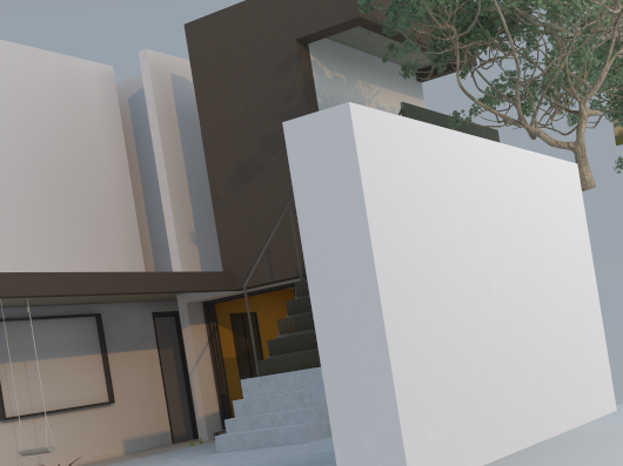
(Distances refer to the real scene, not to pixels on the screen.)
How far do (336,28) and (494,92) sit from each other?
2.19 meters

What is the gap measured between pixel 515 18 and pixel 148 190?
665 centimetres

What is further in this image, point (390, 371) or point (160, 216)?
point (160, 216)

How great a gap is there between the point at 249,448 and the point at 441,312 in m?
4.48

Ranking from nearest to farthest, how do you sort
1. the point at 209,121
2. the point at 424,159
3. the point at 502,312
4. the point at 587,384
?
the point at 424,159, the point at 502,312, the point at 587,384, the point at 209,121

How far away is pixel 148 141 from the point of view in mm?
16780

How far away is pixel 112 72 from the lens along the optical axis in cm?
1627

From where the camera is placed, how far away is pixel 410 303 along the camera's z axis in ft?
21.1

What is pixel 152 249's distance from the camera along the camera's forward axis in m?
16.7

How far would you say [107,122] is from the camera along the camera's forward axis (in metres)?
15.9

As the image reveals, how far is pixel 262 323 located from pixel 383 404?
10704mm

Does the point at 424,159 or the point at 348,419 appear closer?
the point at 348,419

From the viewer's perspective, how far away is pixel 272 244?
1407 centimetres

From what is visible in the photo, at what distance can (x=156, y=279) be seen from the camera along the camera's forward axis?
43.0 feet

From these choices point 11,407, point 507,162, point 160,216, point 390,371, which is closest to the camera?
point 390,371

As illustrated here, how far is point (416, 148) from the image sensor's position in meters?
6.93

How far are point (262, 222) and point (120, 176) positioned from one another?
288 cm

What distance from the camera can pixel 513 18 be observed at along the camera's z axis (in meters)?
12.4

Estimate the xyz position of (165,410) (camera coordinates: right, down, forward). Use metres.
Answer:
(-2.21, 2.67, 15.58)

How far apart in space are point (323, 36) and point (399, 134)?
753 cm

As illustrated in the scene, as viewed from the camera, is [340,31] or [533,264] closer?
[533,264]

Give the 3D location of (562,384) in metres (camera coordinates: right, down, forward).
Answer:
(2.07, 1.24, 8.41)

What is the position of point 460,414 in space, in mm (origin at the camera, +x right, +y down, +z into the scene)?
(978, 1194, 6712)
